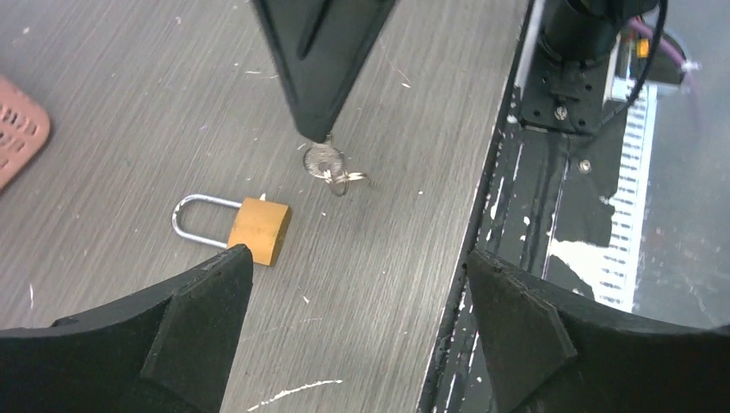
Does the end effector need a leftward or rightward shift to align with the padlock?
Answer: Left.
How far in front of the tool tip does the padlock sit along the gripper's axis, ignoring sideways offset? Measure in centimeters. Spell it out.
Answer: Twelve centimetres.
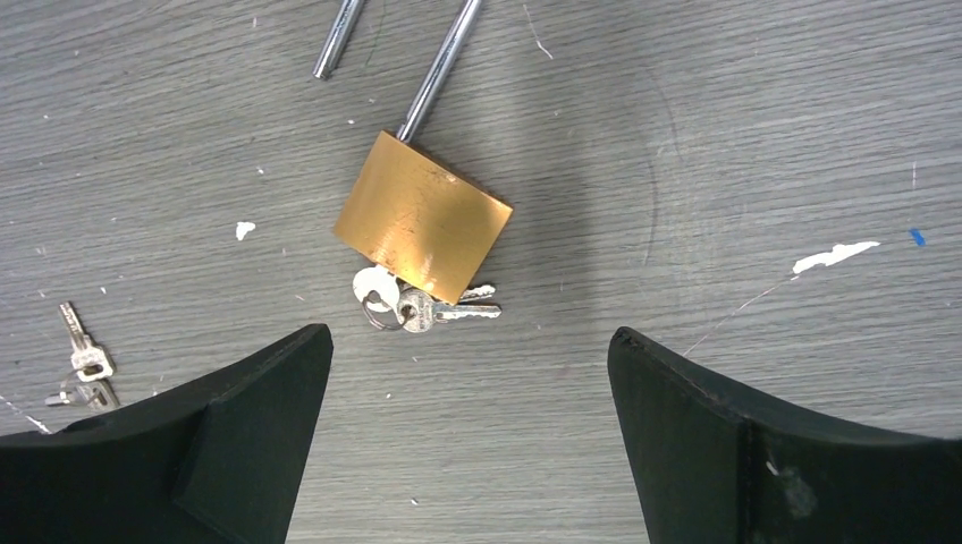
Does the end effector need a leftward or rightward shift to align with the padlock at (422, 221)?
Answer: Left.
How far in front of the tool tip does the key at (91, 362) sit along the gripper's axis, ignoring sideways offset? Measure in centimeters. Spell it out.
Answer: Four centimetres.
